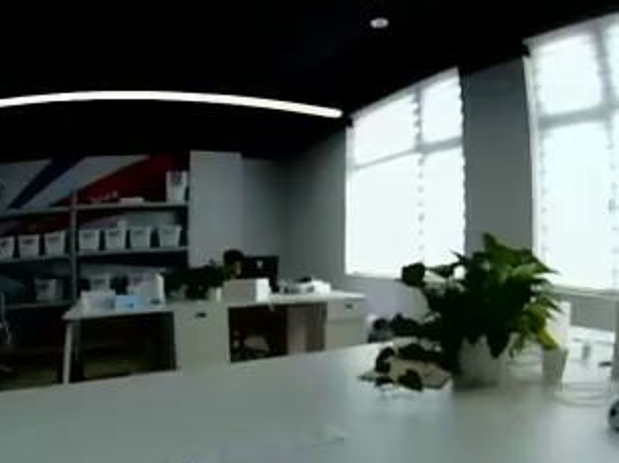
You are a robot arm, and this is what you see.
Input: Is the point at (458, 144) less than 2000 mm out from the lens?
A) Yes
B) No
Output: B)
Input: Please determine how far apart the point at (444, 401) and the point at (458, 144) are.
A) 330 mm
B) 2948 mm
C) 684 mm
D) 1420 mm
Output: B)
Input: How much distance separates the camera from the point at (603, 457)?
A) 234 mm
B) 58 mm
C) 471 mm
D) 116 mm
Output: C)
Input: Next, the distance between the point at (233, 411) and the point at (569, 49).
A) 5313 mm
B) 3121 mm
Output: B)
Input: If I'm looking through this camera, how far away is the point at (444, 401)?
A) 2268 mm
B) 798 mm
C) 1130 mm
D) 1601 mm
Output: B)
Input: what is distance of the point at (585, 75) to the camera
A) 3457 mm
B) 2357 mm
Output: B)
